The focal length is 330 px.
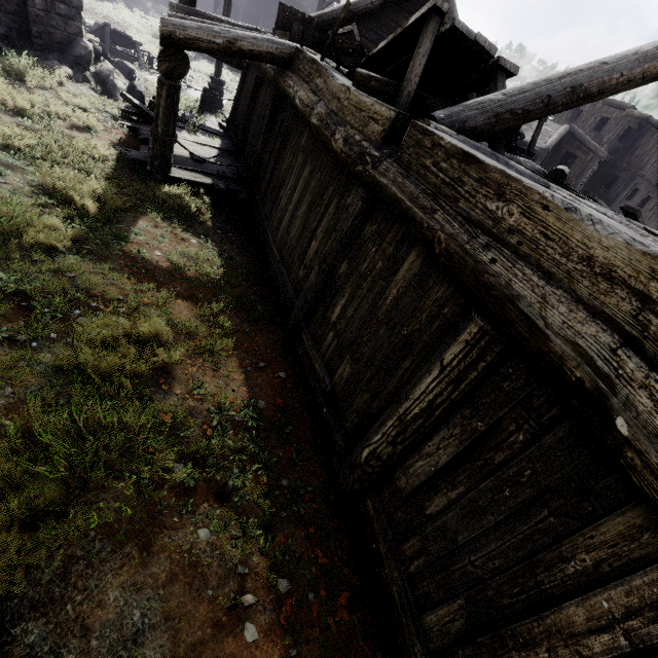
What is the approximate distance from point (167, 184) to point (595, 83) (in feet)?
25.2

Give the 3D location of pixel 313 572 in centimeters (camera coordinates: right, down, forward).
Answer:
(-15, 227, 307)

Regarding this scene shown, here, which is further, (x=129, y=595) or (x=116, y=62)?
(x=116, y=62)

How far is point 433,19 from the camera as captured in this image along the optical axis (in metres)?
4.04

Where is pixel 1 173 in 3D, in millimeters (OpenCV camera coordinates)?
(-4957, -2358, 4980)

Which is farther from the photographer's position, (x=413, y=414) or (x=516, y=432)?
(x=413, y=414)

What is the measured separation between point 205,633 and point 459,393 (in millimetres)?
2594

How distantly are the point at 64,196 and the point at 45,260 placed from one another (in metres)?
1.68

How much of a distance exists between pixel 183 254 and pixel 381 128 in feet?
12.5

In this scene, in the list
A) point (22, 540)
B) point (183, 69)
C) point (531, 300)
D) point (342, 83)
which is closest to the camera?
point (531, 300)

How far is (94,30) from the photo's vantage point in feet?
48.3

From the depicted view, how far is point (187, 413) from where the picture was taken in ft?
11.8

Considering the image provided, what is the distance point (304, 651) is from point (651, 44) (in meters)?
7.29

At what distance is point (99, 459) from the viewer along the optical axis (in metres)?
2.77

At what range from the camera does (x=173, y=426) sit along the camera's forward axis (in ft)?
11.2

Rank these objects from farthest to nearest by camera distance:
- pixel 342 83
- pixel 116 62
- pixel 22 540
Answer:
pixel 116 62
pixel 342 83
pixel 22 540

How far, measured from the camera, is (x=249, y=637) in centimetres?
252

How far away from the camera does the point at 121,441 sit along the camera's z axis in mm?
2877

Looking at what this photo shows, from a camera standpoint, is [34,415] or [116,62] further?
[116,62]

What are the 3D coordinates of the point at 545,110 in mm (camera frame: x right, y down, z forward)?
(2550, -2575, 3877)

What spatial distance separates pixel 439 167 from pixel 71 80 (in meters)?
11.7

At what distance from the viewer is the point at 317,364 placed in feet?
14.7

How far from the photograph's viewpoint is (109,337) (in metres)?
3.67
